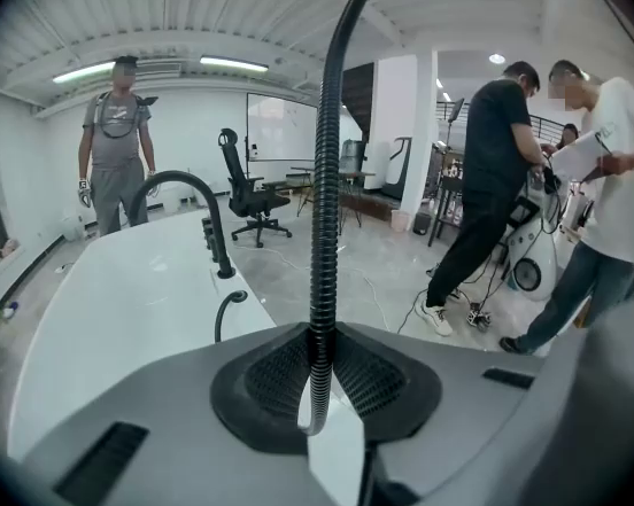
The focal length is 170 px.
**So how far away from us is the spot at (234,228) in this picture? [m]**
2.08 meters

**Out of the spot at (384,267) and the spot at (265,123), which one is the farther away?**
the spot at (265,123)

**Between the spot at (223,212) and the spot at (283,290), which is nearer the lens?**
the spot at (283,290)

**How far is the spot at (234,228) from the spot at (377,103)? [m]**
2.88 meters

**Tell me how far into the scene the spot at (377,103) sits, measured from the camera. [m]**
2.12 meters

**Depth of the spot at (286,313) from the viewer? [m]**
1.04 meters

